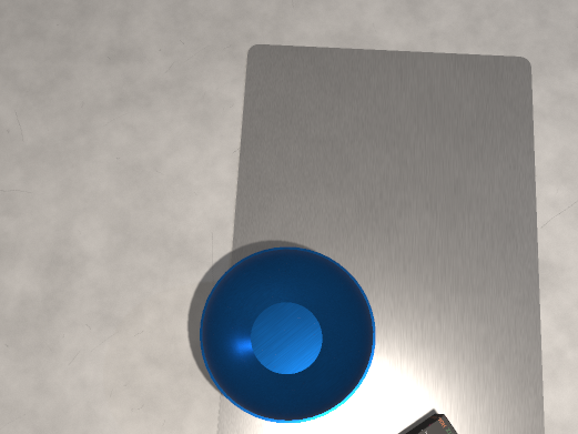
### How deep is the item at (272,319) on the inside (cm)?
5.7

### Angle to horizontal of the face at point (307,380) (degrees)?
34

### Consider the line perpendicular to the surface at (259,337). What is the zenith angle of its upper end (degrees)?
0

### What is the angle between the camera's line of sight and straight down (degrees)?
17

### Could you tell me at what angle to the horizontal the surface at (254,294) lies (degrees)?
37

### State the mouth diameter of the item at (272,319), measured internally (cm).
16.7

